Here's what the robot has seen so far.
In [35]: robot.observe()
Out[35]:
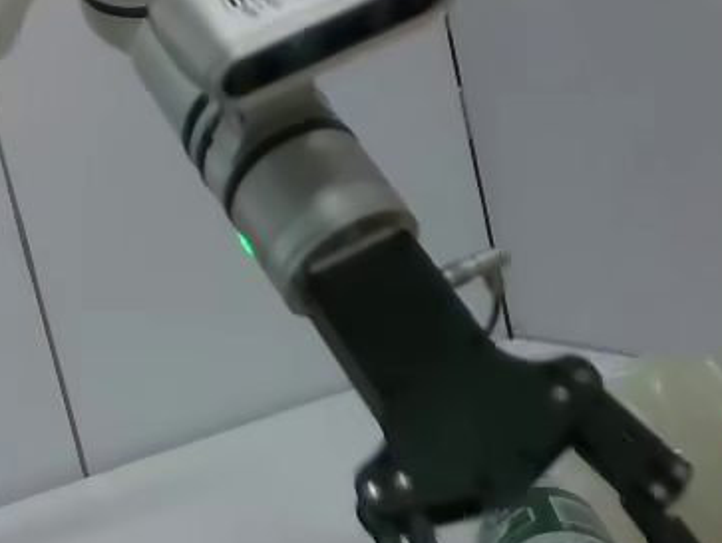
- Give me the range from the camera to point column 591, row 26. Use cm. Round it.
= 90
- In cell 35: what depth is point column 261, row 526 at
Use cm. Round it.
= 76
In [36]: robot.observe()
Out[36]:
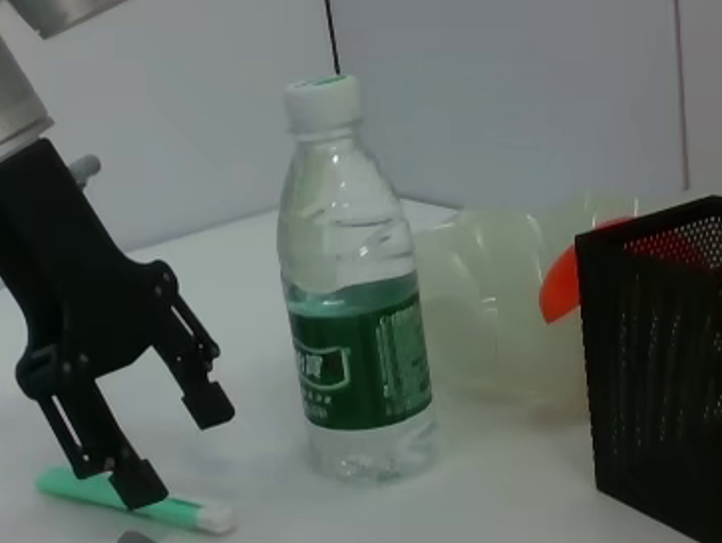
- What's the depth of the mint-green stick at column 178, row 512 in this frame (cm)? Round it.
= 53
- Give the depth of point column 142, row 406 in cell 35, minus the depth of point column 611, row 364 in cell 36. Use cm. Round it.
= 48
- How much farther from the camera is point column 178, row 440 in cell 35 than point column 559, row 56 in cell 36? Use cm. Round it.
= 14
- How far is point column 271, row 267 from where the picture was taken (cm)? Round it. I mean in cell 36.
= 91
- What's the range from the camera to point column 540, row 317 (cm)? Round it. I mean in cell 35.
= 106
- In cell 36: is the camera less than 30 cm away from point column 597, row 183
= no
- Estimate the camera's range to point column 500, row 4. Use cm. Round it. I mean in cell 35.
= 98
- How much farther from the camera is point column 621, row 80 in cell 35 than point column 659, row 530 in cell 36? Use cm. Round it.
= 40
